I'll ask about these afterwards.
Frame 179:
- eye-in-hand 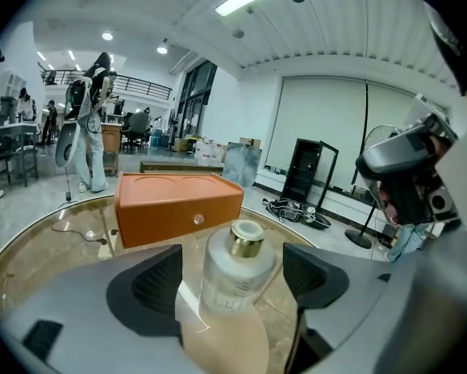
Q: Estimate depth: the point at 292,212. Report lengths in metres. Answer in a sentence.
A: The camera sees the point at 292,212 at a depth of 1.32 meters.
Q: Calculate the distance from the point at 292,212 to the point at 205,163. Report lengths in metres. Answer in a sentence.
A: The direct distance between the point at 292,212 and the point at 205,163 works out to 2.04 meters.
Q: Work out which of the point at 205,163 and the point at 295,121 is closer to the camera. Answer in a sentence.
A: Of the point at 205,163 and the point at 295,121, the camera is closer to the point at 295,121.
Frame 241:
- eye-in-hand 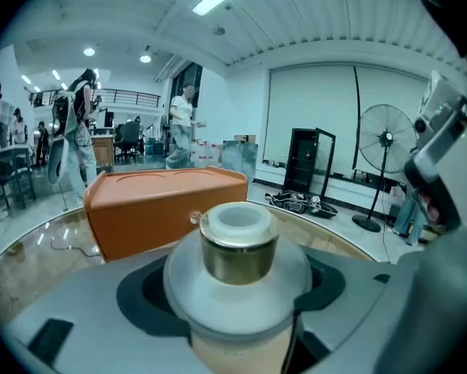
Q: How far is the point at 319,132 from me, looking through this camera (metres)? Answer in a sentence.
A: The point at 319,132 has a depth from the camera of 1.35 meters.
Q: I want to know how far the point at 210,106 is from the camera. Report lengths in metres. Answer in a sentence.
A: The camera is separated from the point at 210,106 by 3.11 meters.
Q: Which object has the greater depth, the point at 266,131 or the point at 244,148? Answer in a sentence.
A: Checking the point at 266,131 against the point at 244,148, the farther from the camera turns out to be the point at 266,131.
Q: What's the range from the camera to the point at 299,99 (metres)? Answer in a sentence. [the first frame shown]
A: Seen from the camera, the point at 299,99 lies at a depth of 1.96 meters.
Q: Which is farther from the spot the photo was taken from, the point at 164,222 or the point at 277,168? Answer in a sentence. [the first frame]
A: Of the point at 164,222 and the point at 277,168, the more remote from the camera is the point at 277,168.
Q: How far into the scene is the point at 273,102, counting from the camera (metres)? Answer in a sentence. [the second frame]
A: The distance from the camera to the point at 273,102 is 2.18 meters.
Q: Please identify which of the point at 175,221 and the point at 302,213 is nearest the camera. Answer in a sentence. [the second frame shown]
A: Out of the point at 175,221 and the point at 302,213, closest to the camera is the point at 175,221.
